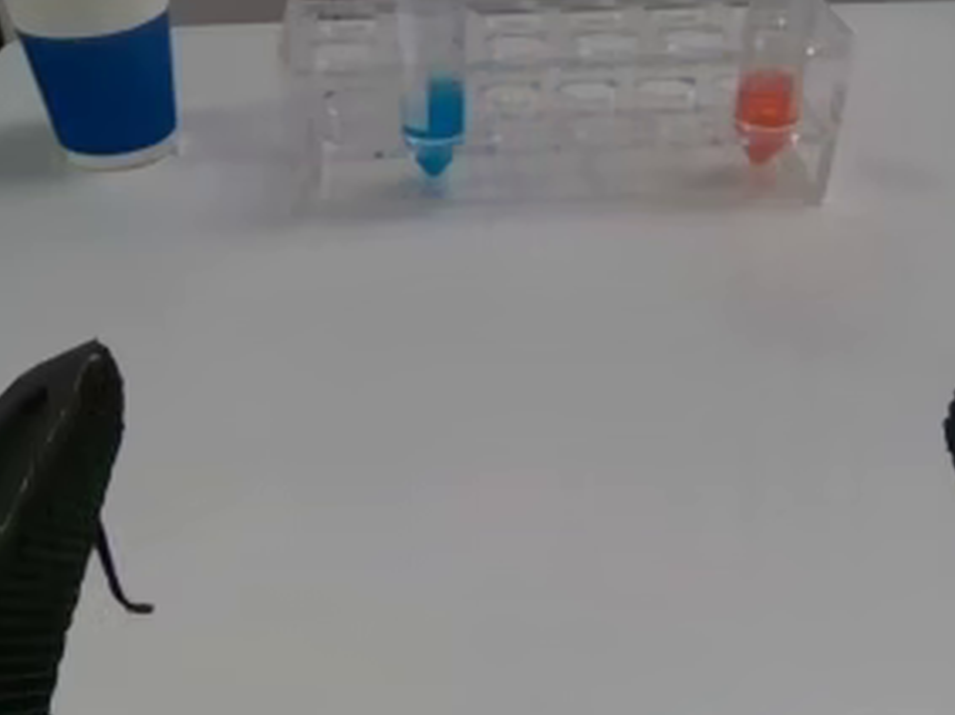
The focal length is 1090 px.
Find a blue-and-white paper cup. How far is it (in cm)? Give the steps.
Pixel: (102, 11)
Edge pixels: (29, 54), (170, 47)
Size in the image = √((170 − 29)² + (54 − 47)²) = 141 px
Actual size ≈ 6.3 cm
Depth = focal length × actual size / size in the image = 1090 × 6.3 / 141 = 48.7 cm
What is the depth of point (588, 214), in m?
0.479
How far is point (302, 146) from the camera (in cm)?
48.0
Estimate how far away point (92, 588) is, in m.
0.325
